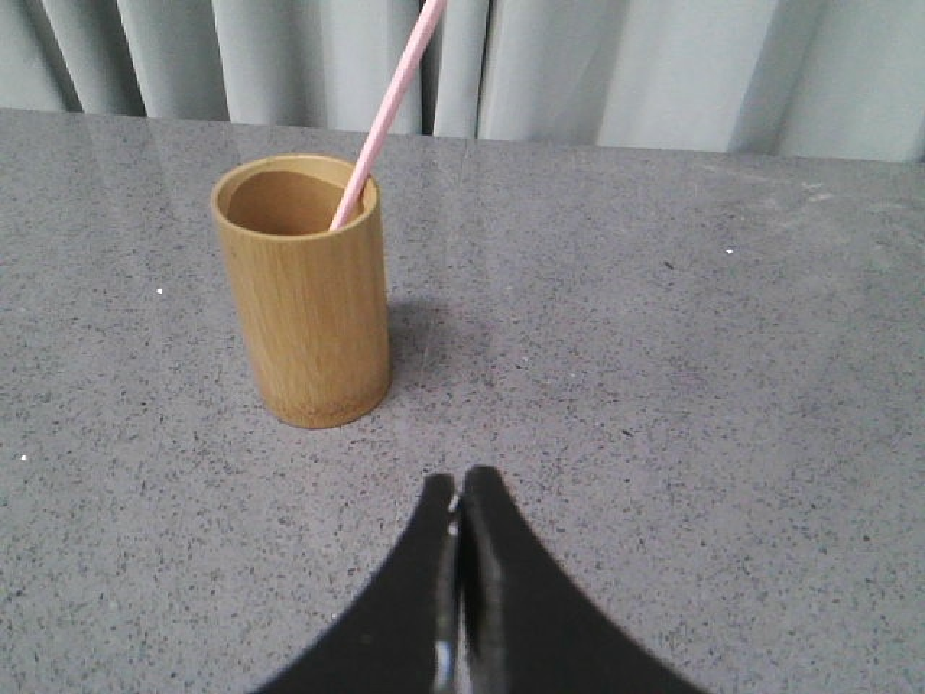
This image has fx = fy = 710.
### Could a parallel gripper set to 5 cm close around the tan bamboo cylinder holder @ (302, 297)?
No

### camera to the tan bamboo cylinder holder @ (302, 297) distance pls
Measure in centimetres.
33.5 cm

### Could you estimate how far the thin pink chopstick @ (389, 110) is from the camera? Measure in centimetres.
34.2 cm

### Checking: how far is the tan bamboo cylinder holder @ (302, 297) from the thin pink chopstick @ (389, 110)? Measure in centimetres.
9.9 cm

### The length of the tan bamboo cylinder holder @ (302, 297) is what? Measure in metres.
0.148 m

